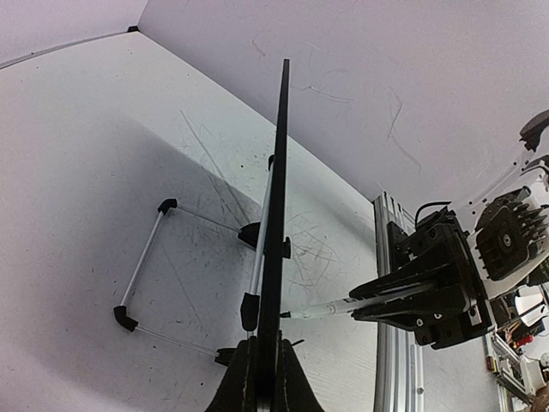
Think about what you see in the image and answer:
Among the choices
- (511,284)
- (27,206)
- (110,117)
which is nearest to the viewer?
(511,284)

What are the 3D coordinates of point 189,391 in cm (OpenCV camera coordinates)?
(-6.9, 16.8, 21.4)

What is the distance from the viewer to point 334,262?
44.9 centimetres

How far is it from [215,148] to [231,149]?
0.031 metres

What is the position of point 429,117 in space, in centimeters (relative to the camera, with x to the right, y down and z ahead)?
(35.9, -18.5, 56.1)

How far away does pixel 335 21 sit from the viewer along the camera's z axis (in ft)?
1.683

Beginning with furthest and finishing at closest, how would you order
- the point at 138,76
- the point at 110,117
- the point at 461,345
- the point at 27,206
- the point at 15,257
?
the point at 461,345
the point at 138,76
the point at 110,117
the point at 27,206
the point at 15,257

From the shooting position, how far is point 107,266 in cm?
24.5

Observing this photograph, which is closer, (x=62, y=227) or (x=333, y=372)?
(x=62, y=227)

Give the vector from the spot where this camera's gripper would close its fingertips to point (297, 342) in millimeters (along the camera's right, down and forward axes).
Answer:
(35, 114, 219)

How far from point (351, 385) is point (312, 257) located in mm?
194

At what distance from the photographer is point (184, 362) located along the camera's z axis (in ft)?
0.755

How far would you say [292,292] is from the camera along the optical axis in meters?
0.360

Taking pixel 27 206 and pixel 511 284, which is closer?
pixel 511 284

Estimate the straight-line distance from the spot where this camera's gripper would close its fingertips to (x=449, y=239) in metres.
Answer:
0.174

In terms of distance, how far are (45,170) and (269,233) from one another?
29.4 cm

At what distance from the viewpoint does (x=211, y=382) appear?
0.231 metres

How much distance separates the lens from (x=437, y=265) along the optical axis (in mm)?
186

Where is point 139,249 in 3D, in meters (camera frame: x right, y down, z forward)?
(-0.131, 0.050, 0.277)

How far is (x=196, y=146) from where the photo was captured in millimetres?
434

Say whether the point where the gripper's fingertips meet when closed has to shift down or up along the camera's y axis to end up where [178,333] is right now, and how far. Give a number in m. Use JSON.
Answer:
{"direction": "down", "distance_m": 0.072}

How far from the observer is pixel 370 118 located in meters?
0.602

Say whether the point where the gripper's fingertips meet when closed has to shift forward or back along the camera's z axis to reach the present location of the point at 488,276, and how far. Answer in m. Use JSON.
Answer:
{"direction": "forward", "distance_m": 0.060}

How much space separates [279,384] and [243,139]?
0.484m

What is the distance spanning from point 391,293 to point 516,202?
0.105m

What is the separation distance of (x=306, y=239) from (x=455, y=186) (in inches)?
17.89
